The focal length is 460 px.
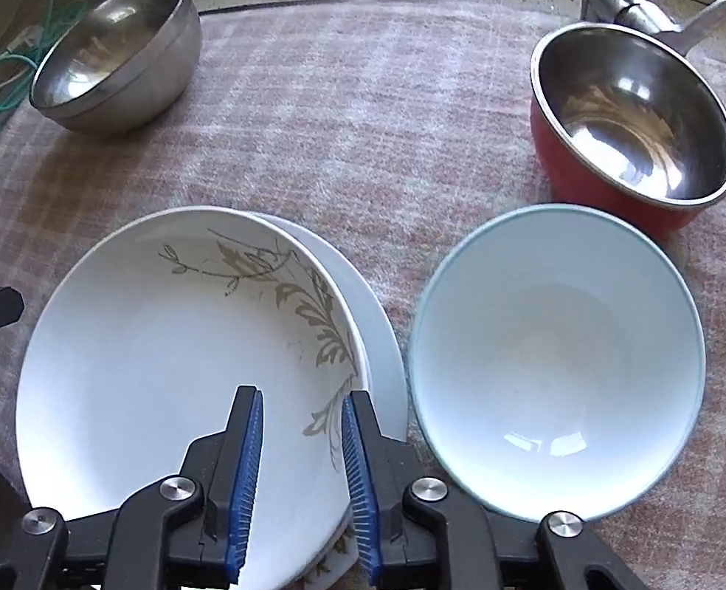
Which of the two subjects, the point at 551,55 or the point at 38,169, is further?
the point at 38,169

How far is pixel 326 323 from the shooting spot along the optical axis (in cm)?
18.3

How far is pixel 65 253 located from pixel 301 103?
0.646 ft

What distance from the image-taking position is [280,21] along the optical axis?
0.319m

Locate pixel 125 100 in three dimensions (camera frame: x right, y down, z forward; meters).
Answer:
(-0.149, -0.127, 0.246)

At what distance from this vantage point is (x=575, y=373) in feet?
0.519

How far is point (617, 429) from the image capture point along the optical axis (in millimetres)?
143

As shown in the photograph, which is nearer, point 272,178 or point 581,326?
point 581,326

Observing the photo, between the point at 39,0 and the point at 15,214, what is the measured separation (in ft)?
1.704

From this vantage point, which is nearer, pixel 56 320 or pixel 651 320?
pixel 651 320

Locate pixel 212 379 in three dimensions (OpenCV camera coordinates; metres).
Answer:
(-0.067, 0.038, 0.194)

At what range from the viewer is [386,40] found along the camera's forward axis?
0.931ft

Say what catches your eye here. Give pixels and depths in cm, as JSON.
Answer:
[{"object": "pale blue ceramic bowl", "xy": [557, 358], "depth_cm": 16.2}, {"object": "plain white plate", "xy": [380, 336], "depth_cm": 17.9}]

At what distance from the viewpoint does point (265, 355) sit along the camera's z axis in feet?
0.627

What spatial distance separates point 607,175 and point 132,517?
18.3 centimetres

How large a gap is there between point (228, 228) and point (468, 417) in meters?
0.126

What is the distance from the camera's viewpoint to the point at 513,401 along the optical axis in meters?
0.157

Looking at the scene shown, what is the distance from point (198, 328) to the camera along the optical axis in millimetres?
201
